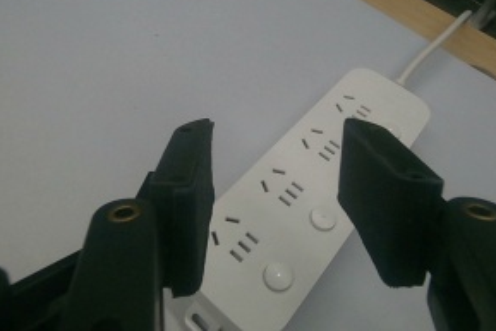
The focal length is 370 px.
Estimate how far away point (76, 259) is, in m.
0.066
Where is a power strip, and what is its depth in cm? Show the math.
Location: (280, 223)
Opposite edges: (247, 173), (344, 241)
Apparent span = √((344 - 247)² + (241 - 173)²) = 118 px
True span ≈ 6.5 cm
Depth = focal length · true span / apparent span = 370 · 6.5 / 118 = 20.4 cm
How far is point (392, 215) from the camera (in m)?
0.076
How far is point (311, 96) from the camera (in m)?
0.307
